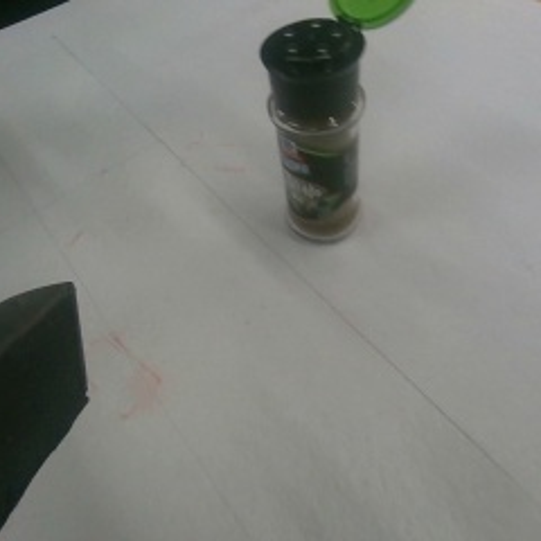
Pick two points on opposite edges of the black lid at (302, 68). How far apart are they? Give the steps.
Real size ≈ 3.4 cm
Edge pixels: (267, 68), (357, 68)
Apparent size = 357 − 267 = 90 px
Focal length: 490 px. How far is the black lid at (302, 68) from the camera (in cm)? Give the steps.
Depth = focal length × real size ÷ apparent size = 490 × 3.4 ÷ 90 = 18.5 cm
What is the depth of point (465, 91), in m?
0.321
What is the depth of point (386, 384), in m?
0.215
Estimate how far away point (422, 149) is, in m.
0.296
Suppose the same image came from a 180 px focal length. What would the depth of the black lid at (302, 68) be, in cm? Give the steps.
Depth = focal length × real size ÷ apparent size = 180 × 3.4 ÷ 90 = 6.8 cm
